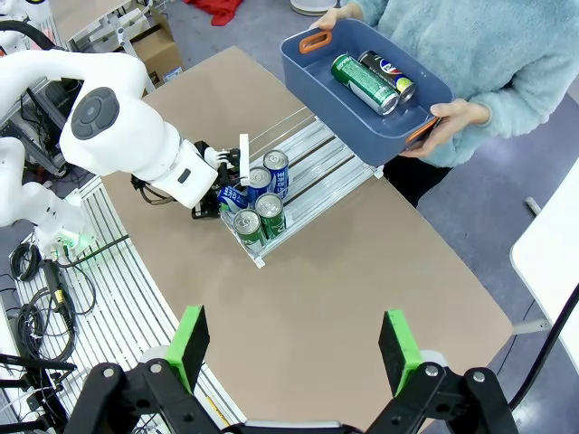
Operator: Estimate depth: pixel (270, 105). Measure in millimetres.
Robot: 880 millimetres
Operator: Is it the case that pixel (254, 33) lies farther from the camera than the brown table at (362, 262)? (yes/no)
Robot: yes
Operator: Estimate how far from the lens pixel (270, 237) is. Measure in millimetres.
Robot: 700 millimetres
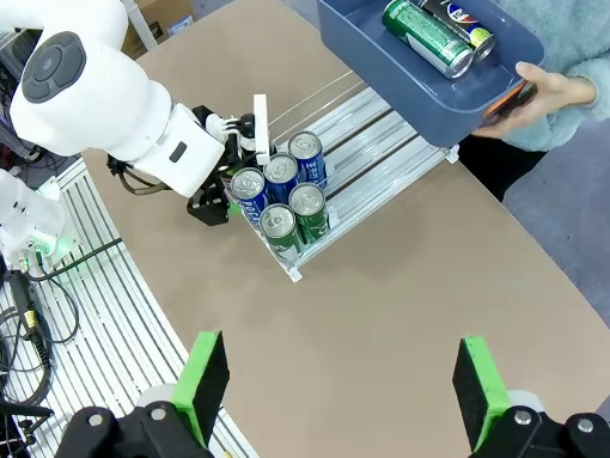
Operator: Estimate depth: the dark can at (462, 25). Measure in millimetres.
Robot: 518 millimetres
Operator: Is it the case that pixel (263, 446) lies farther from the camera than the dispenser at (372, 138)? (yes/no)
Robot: no
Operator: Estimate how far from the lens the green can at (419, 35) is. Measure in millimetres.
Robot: 532 millimetres
